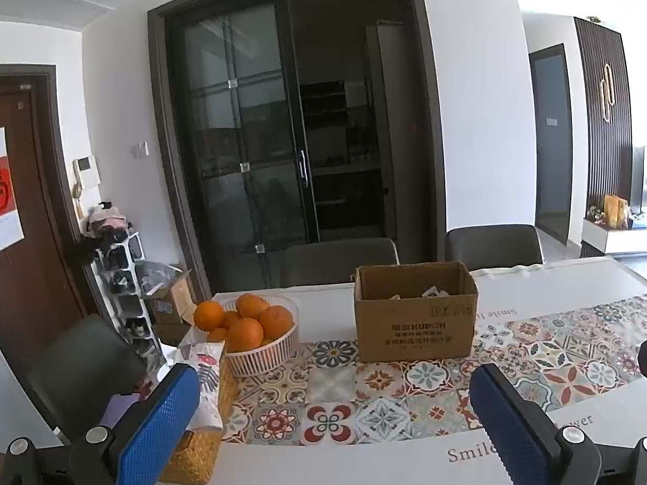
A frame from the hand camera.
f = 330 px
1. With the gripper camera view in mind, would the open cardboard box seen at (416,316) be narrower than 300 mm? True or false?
true
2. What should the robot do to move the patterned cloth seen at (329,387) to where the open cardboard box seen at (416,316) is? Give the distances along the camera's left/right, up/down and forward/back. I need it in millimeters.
right by 160, then up by 139, then back by 11
